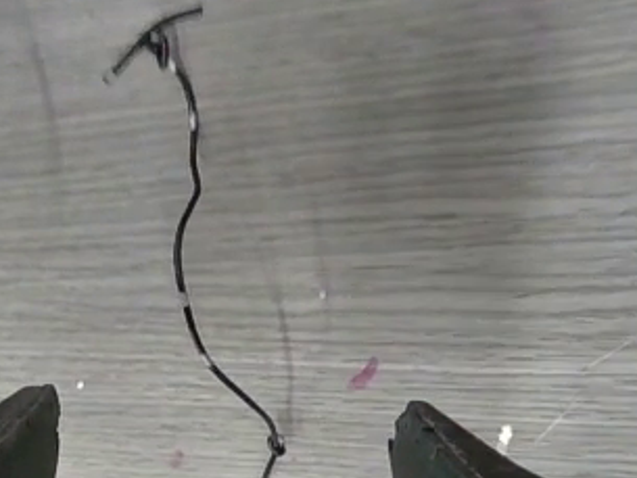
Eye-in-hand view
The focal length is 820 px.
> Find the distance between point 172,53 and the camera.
18 cm
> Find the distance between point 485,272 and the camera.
18 cm
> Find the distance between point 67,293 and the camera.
21 cm
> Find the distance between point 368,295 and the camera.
19 cm
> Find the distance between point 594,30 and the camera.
16 cm
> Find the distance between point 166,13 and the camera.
17 cm
